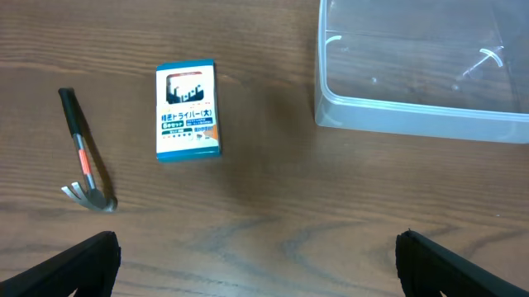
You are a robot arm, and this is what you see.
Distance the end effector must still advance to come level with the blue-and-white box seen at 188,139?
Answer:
9.0 inches.
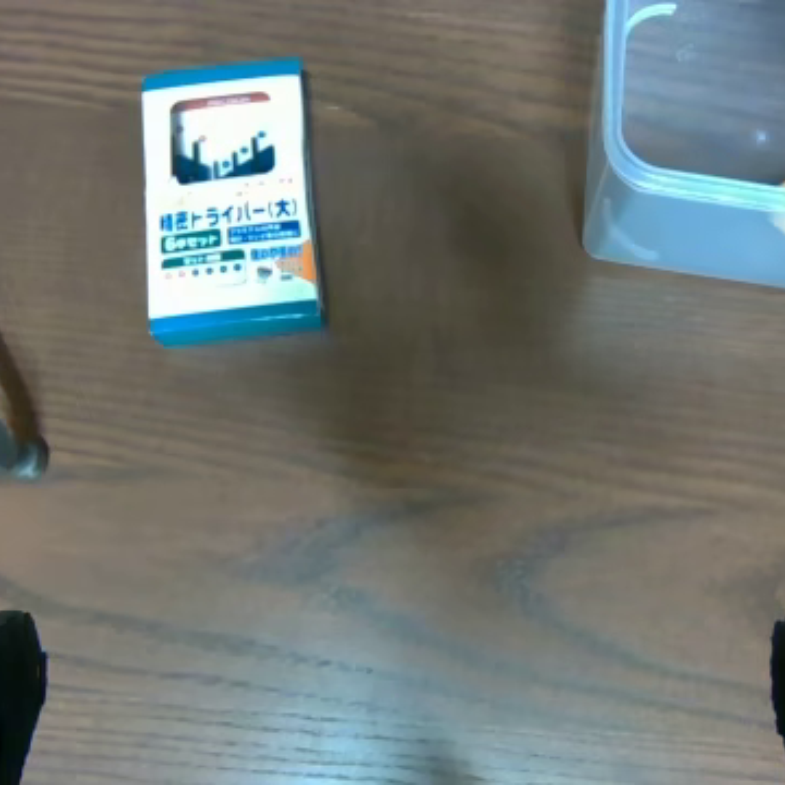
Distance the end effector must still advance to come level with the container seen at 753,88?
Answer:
12.9 inches.
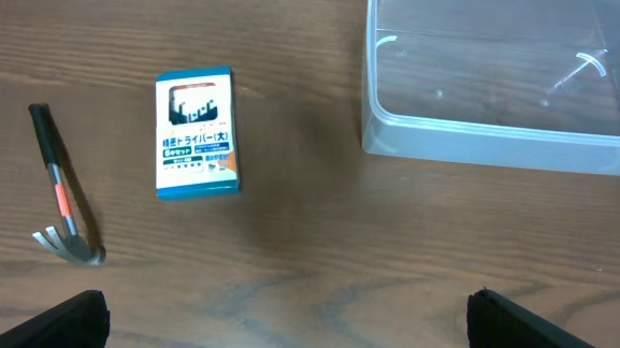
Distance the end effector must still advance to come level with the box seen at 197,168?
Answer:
9.1 inches.
